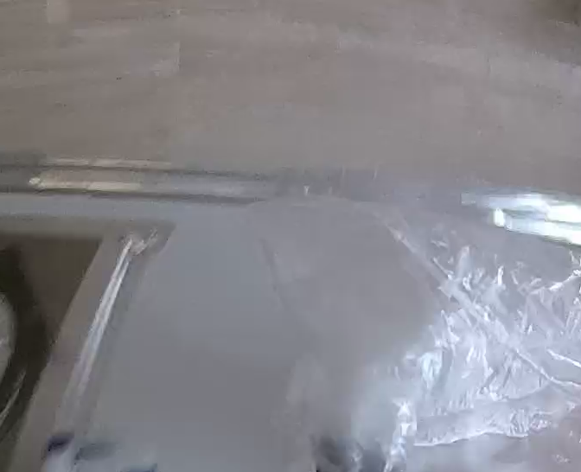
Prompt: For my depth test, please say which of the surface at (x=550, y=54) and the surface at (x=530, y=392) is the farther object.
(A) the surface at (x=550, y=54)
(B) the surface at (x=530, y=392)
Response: A

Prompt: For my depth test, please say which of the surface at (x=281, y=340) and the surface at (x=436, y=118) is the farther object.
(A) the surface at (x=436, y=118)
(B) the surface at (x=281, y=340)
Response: A

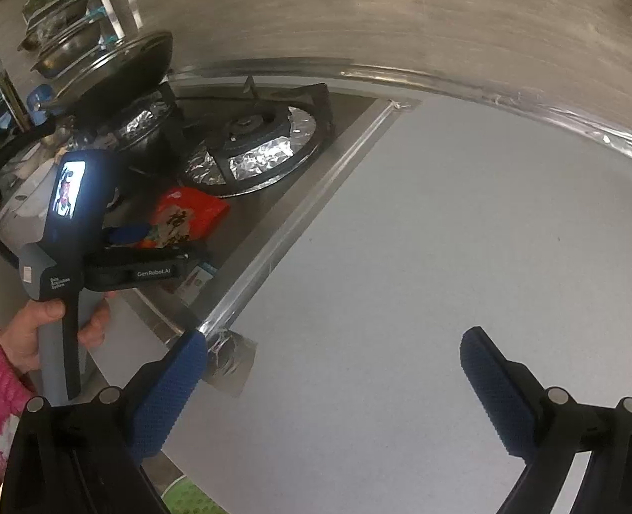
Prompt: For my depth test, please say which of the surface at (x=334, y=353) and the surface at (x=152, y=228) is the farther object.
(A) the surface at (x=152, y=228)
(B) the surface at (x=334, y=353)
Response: A

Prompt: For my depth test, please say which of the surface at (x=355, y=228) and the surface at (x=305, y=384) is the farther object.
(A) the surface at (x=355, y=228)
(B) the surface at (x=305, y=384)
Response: A

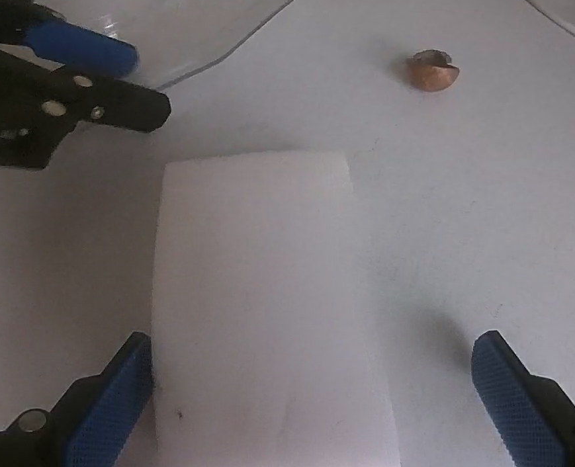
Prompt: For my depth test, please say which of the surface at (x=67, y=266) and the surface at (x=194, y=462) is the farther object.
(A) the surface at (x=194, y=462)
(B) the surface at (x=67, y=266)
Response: B

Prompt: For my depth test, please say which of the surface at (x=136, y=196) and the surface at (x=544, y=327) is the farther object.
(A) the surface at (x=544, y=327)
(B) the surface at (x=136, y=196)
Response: B

